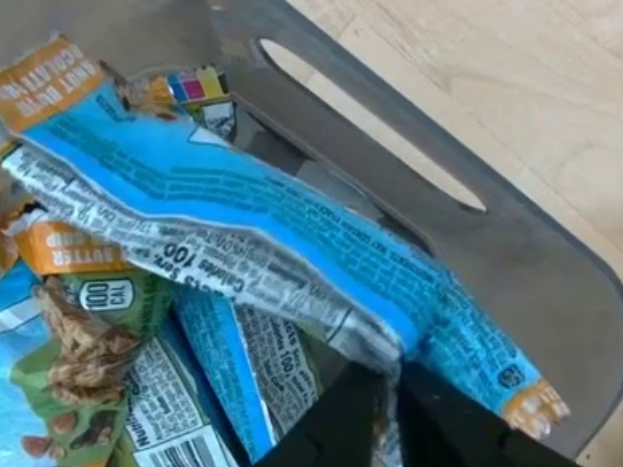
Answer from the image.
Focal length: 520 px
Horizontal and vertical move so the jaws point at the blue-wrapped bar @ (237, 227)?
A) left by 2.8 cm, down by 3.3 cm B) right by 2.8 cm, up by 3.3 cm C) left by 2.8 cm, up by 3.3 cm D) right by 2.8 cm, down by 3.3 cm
C)
